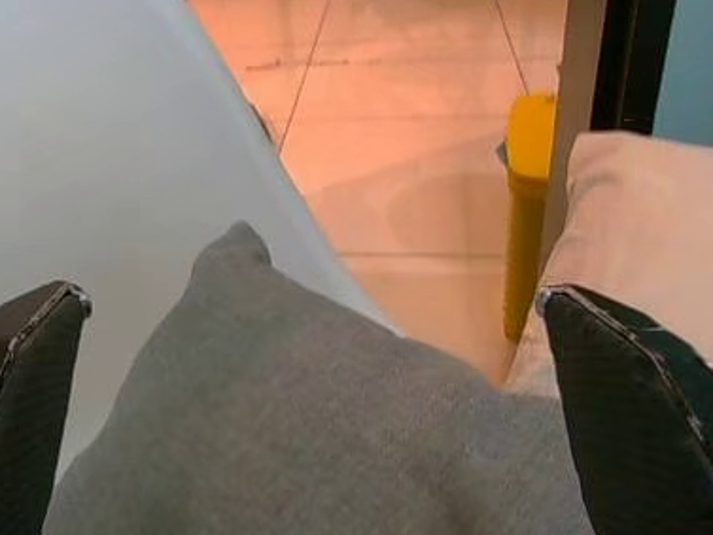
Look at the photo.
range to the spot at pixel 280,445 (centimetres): 22.0
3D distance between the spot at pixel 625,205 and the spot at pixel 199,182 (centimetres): 26.4
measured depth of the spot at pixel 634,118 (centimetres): 65.2
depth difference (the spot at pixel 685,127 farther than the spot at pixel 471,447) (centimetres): 42.4
